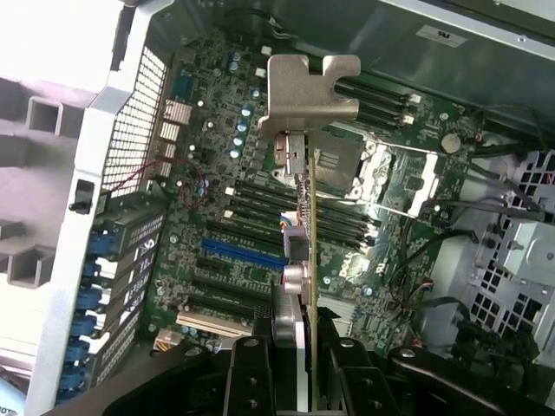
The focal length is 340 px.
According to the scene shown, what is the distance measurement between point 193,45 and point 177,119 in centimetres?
6.9

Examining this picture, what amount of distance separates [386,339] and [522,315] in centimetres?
13.1

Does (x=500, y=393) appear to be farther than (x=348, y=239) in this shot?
No

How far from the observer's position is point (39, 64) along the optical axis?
0.338m

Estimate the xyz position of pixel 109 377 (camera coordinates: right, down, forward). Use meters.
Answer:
(-0.146, 0.144, 0.295)

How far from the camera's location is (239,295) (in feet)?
1.169

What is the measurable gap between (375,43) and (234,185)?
0.172 metres

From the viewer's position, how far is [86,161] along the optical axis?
0.620 ft

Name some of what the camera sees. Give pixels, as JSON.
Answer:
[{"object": "gpu", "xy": [305, 199]}]

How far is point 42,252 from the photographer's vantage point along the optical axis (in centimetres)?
35.1

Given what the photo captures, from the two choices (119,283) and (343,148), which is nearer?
(119,283)

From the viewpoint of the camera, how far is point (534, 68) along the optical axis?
0.724 ft

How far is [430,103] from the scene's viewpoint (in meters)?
0.337

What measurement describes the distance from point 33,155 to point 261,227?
24.6cm

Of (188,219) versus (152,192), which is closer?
(152,192)

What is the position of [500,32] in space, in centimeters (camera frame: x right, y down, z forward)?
(12.7, -10.2, 19.1)

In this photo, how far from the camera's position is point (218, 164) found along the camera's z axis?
33.9 cm

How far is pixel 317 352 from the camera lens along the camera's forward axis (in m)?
0.119
